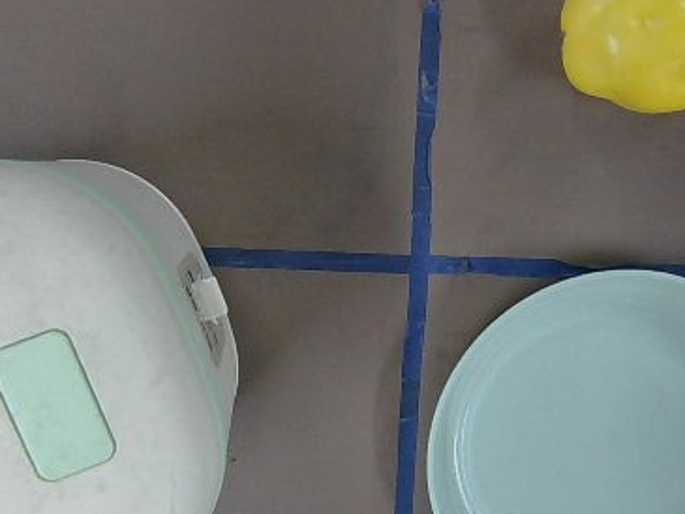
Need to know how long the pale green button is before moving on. approximately 0.044 m
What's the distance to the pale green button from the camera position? approximately 0.265 m
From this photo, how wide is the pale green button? approximately 0.026 m
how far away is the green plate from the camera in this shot approximately 0.473 m
